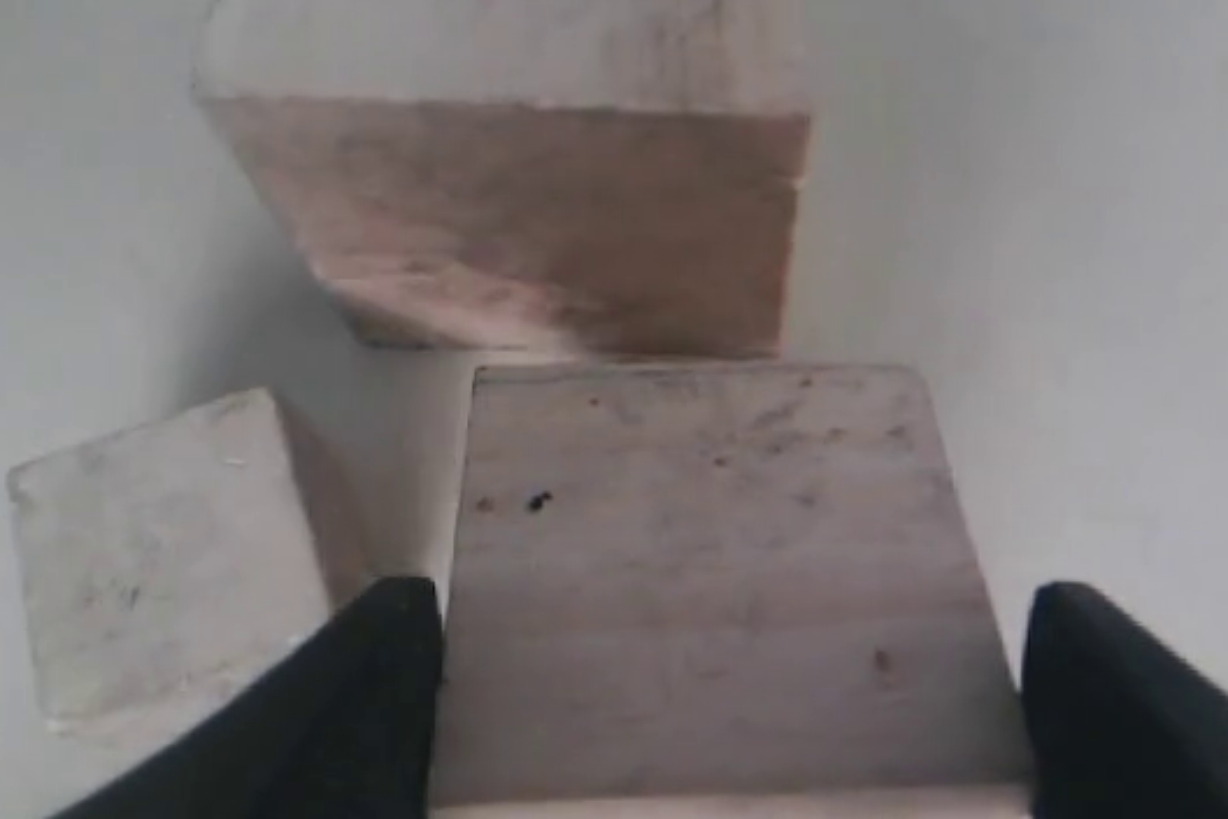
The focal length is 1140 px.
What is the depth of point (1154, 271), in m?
0.227
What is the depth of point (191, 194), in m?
0.231
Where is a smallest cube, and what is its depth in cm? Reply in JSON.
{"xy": [187, 543], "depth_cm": 16.2}
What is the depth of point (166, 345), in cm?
21.7
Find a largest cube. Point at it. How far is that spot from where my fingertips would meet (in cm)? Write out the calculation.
Where the fingertips would meet: pixel (724, 650), depth ~ 12.0 cm
Largest cube: pixel (503, 77), depth ~ 15.0 cm
Forward = object depth - fingertip depth = 15.0 - 12.0 = 3.0 cm
Right of the fingertips ~ -2.9 cm
Down from the fingertips ~ -6.7 cm
Straight-line distance = sqrt(forward**2 + right**2 + down**2) = sqrt(3.0**2 + (-2.9)**2 + (-6.7)**2) = 7.9 cm
